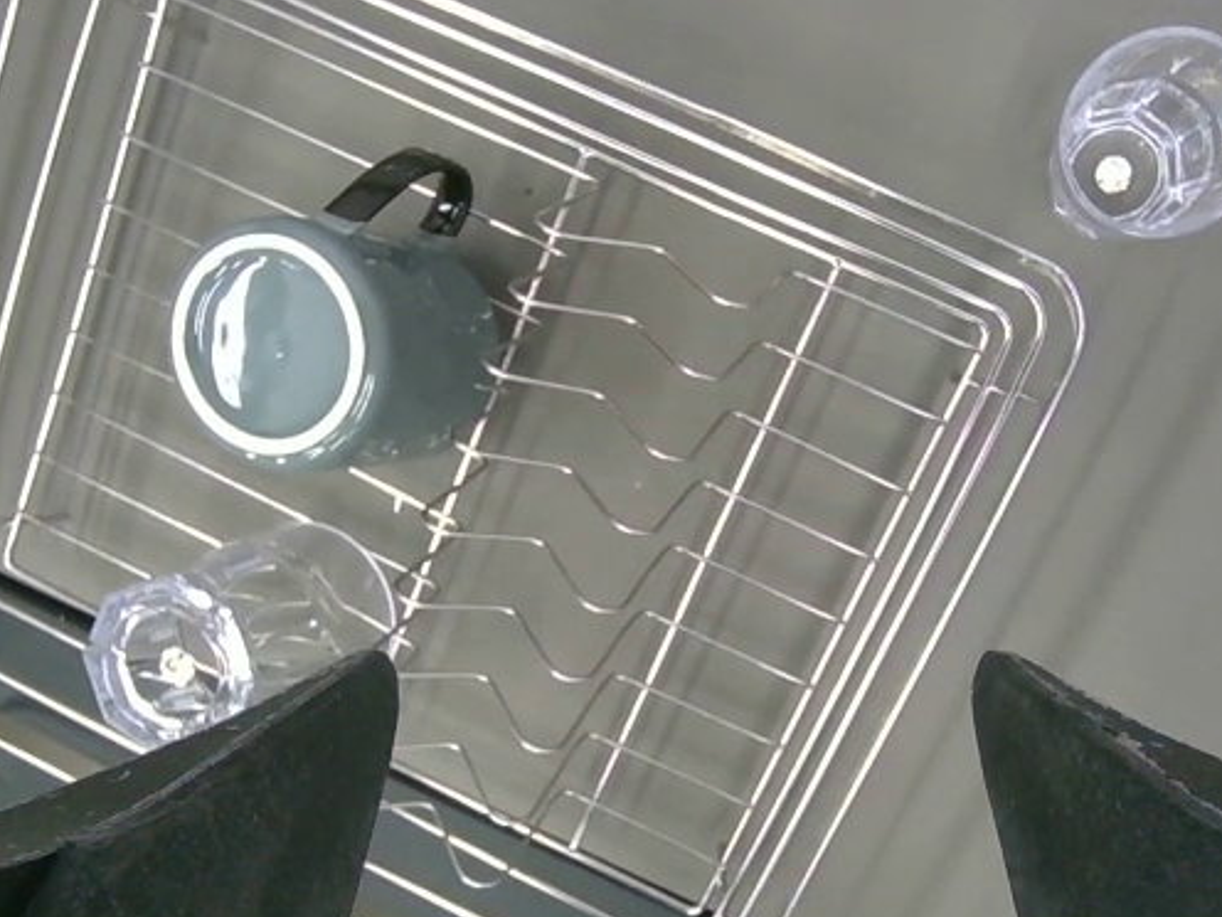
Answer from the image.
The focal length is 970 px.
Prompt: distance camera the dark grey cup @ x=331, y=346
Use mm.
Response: 309 mm from the camera.

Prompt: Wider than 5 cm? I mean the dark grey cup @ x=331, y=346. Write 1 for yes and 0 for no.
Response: 1

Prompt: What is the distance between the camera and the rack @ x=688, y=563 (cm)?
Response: Roughly 42.0 cm.

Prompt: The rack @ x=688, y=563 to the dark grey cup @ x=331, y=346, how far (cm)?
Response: Straight line: 17.4 cm.

